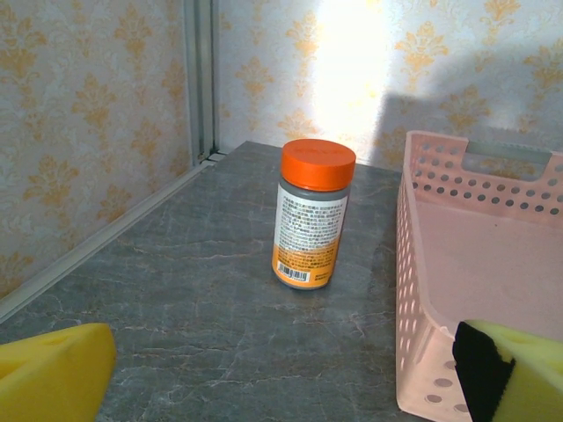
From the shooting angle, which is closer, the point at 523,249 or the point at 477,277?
the point at 477,277

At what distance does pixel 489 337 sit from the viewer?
78 millimetres

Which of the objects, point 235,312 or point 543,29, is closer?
point 235,312

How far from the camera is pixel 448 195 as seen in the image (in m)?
0.395

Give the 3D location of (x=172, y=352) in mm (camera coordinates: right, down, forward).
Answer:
(-66, 90, 218)

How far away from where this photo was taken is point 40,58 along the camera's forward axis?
0.953 ft

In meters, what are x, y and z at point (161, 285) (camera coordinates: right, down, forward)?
(-0.090, 0.057, 0.268)

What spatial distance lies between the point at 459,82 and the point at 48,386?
1.575 feet

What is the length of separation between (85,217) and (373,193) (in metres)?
0.332

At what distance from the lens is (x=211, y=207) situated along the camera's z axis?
0.370 meters

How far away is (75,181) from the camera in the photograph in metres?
0.352

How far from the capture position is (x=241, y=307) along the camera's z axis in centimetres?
25.5

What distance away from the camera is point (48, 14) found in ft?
0.946

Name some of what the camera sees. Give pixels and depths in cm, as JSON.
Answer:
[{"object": "pink basket", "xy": [475, 255], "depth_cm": 32.4}, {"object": "orange-capped bottle", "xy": [312, 215], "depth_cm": 23.6}]

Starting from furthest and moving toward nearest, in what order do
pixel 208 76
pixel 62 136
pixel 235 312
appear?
1. pixel 208 76
2. pixel 62 136
3. pixel 235 312

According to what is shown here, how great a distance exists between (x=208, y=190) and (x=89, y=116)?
142 millimetres

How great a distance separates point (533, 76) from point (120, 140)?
0.480m

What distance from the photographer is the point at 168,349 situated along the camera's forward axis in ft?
0.721
